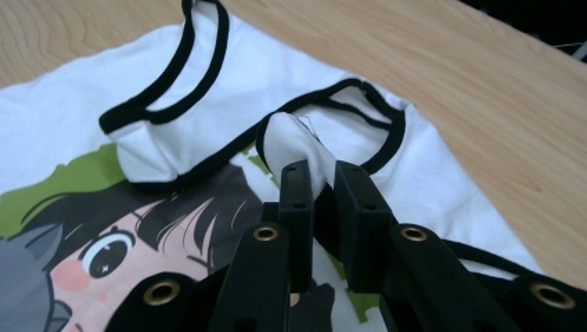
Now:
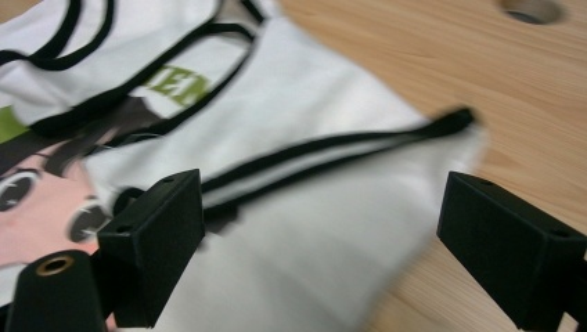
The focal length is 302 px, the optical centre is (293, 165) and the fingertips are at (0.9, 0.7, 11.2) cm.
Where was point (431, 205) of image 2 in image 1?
out of view
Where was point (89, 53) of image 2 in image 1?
[194, 103]
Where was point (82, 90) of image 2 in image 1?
[186, 148]
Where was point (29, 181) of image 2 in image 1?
[123, 247]
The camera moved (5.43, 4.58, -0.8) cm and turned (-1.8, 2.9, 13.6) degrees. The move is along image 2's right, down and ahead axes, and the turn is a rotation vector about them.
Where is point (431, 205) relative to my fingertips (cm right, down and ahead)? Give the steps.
Match in image 1: out of view, so can't triangulate
Depth: about 13.7 cm
Right of the camera = (x - centre x) * depth / focal length = (431 - 293) * 13.7 / 302 = 6.3 cm
Down from the camera = (y - centre y) * depth / focal length = (205 - 165) * 13.7 / 302 = 1.8 cm
From the fingertips = (right, down, depth) - fingertips = (6.3, 1.8, 13.7) - (0.9, 0.7, 11.2) = (5.4, 1.1, 2.5) cm
Is that point where the fingertips would close? no
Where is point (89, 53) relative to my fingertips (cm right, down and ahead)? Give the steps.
Match in image 1: (194, 103)
Lens distortion: small
Corrected for the turn = (194, 103) rotated by (1.8, -2.9, -13.6) degrees = (163, 119)
Parallax in x = 163 - 89 = 74 px
Pixels from centre = 163 - 293 = -130 px
Depth = (focal length * move right - pixels from centre * move ahead) / parallax = (302 * 5.43 - (-130) * (-0.8)) / 74 = (1639.86 - 104) / 74 = 1535.86 / 74 = 20.8 cm
Right of the camera: about -14.2 cm
Down from the camera: about -7.8 cm
From the fingertips = (right, down, depth) - fingertips = (-14.2, -7.8, 20.8) - (0.9, 0.7, 11.2) = (-15.1, -8.5, 9.6) cm
Is that point where the fingertips would close? no
